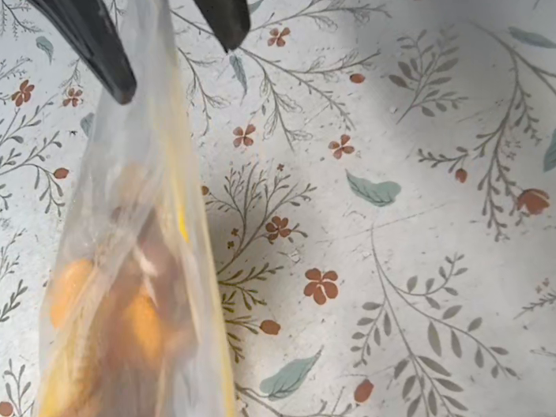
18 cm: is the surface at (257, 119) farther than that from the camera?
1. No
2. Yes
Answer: 2
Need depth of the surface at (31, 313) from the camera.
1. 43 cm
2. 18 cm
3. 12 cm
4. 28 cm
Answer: 4
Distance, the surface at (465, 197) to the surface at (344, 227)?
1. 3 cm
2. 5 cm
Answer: 2
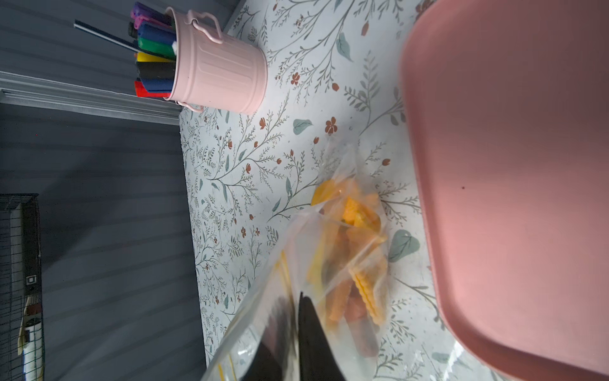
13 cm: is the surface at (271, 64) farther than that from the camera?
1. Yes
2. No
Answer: 1
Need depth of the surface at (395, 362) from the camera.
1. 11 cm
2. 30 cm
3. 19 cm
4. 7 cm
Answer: 3
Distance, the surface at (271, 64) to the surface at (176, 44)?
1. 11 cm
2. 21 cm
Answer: 1
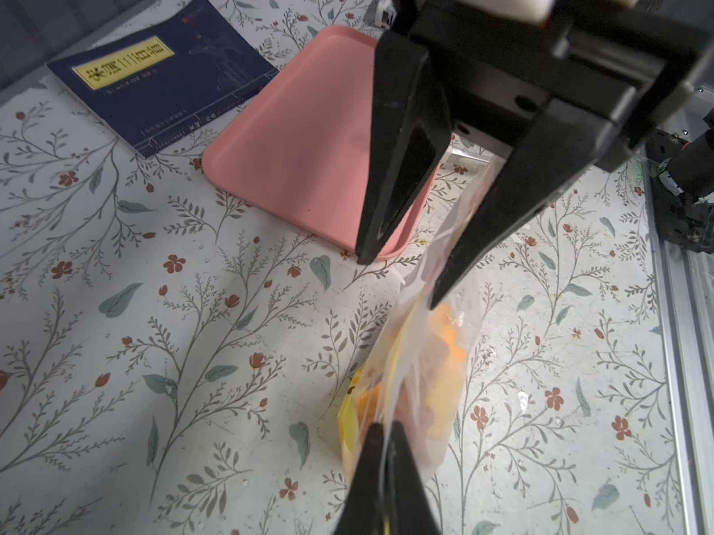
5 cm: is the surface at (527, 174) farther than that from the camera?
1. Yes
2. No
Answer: 1
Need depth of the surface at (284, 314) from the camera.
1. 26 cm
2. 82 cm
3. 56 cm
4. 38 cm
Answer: 1
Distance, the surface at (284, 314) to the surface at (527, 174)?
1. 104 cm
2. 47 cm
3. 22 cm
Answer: 3
